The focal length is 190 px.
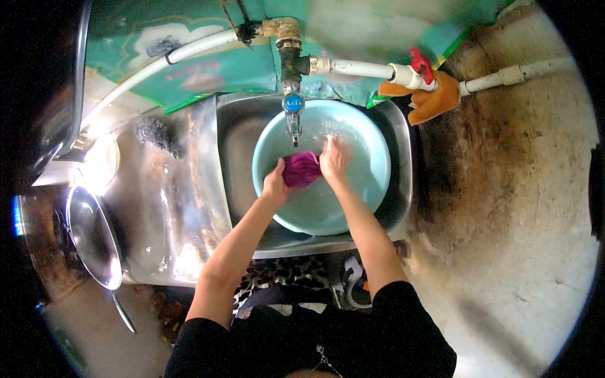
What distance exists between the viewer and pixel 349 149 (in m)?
0.497

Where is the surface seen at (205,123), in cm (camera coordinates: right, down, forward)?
(-23.5, -15.5, 36.9)

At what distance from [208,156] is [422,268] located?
74.8 cm

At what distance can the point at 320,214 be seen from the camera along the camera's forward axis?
488mm

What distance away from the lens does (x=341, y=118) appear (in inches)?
18.55

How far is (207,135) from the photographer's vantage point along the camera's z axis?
1.228 ft

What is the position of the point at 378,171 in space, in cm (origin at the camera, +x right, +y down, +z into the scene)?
(17.9, -5.4, 48.6)

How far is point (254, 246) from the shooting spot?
0.370 m

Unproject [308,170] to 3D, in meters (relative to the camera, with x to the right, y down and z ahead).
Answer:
(-0.004, -0.057, 0.500)

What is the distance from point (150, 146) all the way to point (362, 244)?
571mm

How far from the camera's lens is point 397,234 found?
18.35 inches

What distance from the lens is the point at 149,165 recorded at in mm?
370

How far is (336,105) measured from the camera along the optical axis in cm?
45.3

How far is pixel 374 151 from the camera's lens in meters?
0.480

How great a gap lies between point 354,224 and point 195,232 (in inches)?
14.51
